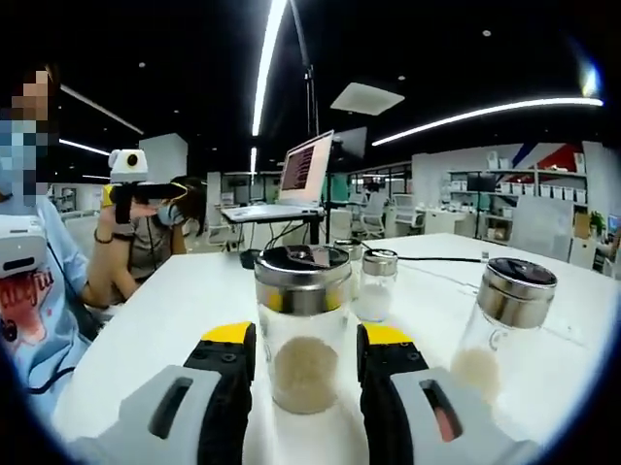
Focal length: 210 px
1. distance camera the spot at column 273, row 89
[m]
2.59
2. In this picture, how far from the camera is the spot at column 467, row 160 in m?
3.78
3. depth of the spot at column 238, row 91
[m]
2.55
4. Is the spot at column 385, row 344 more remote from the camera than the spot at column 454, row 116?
no
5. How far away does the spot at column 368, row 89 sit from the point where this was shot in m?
2.32
